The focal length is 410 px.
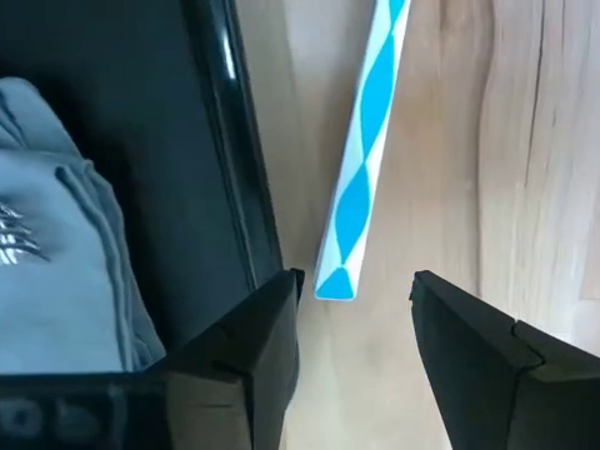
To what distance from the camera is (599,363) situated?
0.058m

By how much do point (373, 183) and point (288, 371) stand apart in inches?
2.39

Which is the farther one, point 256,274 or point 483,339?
point 256,274

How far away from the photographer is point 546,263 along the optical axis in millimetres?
129

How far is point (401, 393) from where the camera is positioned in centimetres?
17.0

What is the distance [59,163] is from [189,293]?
69mm

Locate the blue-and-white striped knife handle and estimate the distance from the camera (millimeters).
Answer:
(363, 158), 119 millimeters

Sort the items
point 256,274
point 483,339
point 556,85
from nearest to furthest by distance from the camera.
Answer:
point 483,339 → point 556,85 → point 256,274

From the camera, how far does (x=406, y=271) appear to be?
143 millimetres

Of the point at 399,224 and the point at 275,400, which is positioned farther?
the point at 399,224

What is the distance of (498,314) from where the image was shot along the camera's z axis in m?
0.076

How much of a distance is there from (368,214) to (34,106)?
0.113 m

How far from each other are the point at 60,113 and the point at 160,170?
0.130 feet

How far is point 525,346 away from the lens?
0.063m

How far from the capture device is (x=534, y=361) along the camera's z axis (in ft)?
0.191

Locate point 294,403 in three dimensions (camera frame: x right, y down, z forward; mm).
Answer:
(-2, 83, 188)

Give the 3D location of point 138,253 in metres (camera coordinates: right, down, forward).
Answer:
(-0.065, 0.011, 0.167)

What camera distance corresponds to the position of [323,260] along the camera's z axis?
0.135 metres
